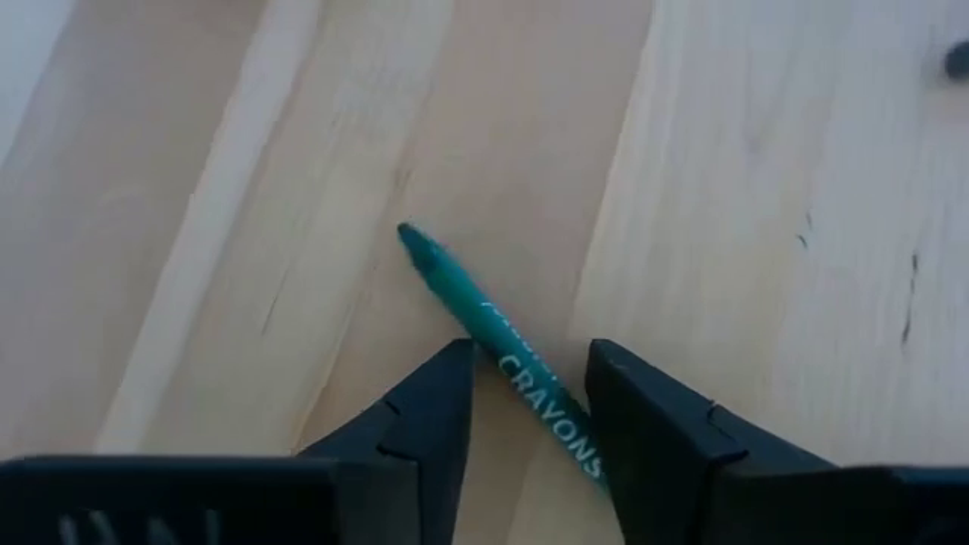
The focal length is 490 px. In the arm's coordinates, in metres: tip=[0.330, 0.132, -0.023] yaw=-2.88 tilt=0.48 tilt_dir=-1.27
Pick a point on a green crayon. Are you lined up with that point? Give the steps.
Green crayon: at (500, 347)
Where the gripper would land: (534, 362)
Error right in the image ≈ -0.007 m
Error up in the image ≈ 0.004 m
Image right, in the arm's axes = (cos(yaw), sin(yaw)) = (cos(-2.88), sin(-2.88)) = (-0.966, -0.259)
Image up, in the arm's axes = (-sin(yaw), cos(yaw)) = (0.259, -0.966)
Move = error right × image right + error up × image up = -0.007 × (-0.966, -0.259) + 0.004 × (0.259, -0.966) = (0.008, -0.002) m
Target = tip + move = (0.330, 0.132) + (0.008, -0.002) = (0.338, 0.130) m
Length of the move = √(0.008² + (-0.002)²) = 0.008 m
Lined up (within 0.02 m)? 0.008 < 0.02, so yes
